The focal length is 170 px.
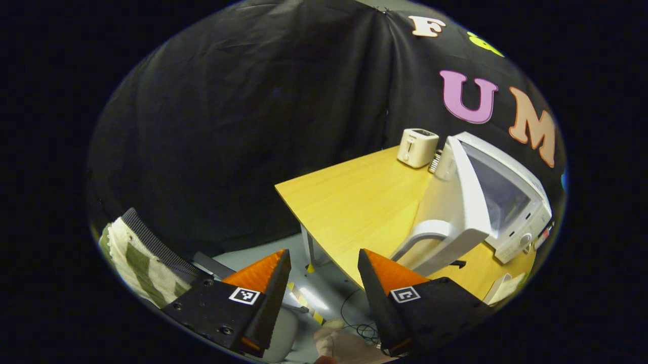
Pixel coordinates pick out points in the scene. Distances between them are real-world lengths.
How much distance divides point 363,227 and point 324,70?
0.664 meters

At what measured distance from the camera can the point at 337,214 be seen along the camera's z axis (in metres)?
0.406

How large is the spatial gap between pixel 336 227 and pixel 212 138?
0.536 m

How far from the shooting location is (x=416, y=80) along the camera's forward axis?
1.954 feet

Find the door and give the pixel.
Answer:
(455, 202)

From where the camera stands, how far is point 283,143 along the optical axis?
2.062 feet

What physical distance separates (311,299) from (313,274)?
0.195 metres

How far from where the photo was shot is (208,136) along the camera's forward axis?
0.449 m

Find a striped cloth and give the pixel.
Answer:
[137,258]

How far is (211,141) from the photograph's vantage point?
466 mm

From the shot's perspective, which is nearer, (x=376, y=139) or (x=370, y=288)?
(x=370, y=288)

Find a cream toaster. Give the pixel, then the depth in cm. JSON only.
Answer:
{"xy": [417, 146], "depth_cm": 56.3}

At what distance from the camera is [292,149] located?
2.194ft

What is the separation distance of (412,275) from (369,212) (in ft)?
1.097

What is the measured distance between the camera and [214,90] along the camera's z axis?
0.352 metres

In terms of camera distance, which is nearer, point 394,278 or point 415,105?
point 394,278

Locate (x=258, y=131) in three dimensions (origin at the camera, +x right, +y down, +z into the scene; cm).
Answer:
(-24.5, -23.2, 54.5)

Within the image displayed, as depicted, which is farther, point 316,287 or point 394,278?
point 316,287

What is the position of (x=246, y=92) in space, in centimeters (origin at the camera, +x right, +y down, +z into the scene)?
(-26.5, -36.3, 42.2)

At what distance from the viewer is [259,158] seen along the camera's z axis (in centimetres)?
61.8
